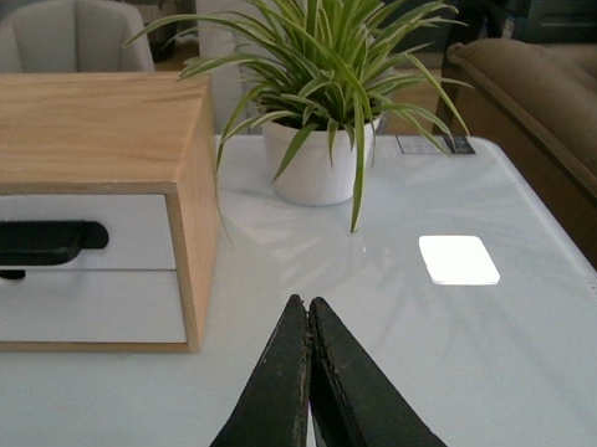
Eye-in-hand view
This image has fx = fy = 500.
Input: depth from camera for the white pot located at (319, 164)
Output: About 66.3 cm.
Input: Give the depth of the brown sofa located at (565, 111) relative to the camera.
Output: About 121.5 cm.
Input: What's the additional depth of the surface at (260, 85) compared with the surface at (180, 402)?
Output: About 17.6 cm.
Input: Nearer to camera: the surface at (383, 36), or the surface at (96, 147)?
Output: The surface at (96, 147).
